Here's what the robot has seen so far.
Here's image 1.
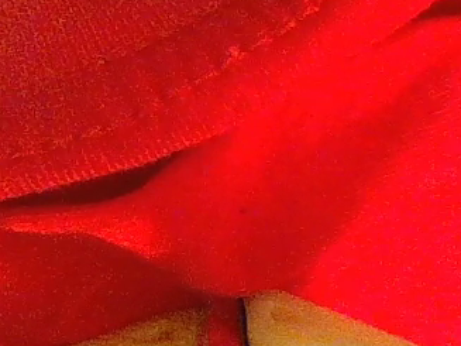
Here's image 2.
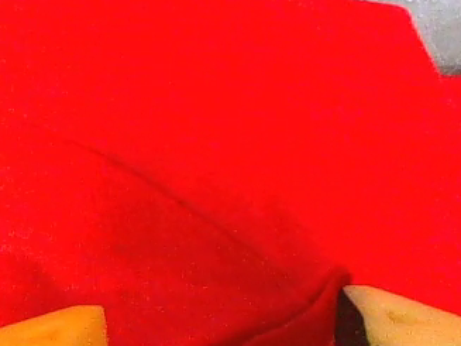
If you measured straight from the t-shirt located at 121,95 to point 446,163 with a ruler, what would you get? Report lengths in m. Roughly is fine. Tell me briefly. 0.07 m
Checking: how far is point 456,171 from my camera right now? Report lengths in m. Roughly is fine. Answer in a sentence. It's about 0.12 m away.
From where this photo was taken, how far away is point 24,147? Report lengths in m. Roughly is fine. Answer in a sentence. Point 24,147 sits about 0.11 m away.
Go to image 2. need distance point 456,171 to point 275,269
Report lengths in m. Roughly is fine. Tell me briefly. Roughly 0.04 m in a straight line.
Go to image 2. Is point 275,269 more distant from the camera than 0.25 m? Nope.
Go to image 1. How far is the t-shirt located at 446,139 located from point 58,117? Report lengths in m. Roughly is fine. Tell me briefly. 0.05 m or so.
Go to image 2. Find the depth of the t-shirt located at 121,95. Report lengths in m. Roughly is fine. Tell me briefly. About 0.11 m from the camera.
